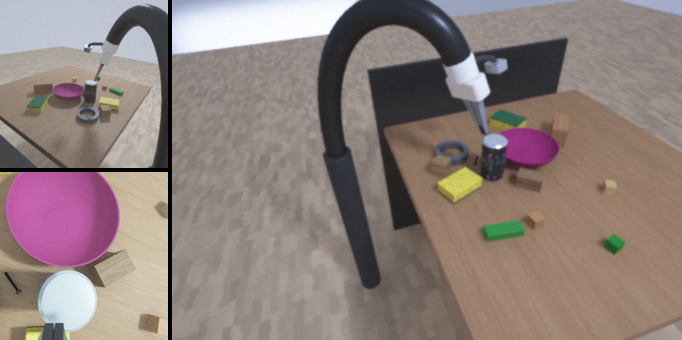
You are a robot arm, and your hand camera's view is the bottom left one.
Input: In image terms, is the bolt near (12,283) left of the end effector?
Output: Yep.
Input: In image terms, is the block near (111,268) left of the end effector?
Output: Nope.
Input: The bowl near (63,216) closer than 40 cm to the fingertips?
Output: Yep.
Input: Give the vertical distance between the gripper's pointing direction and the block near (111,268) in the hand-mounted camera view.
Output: Shift 2.1 cm up to line up.
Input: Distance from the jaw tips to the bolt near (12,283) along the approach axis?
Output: Roughly 12.8 cm.
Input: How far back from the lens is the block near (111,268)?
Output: Maybe 27.0 cm.
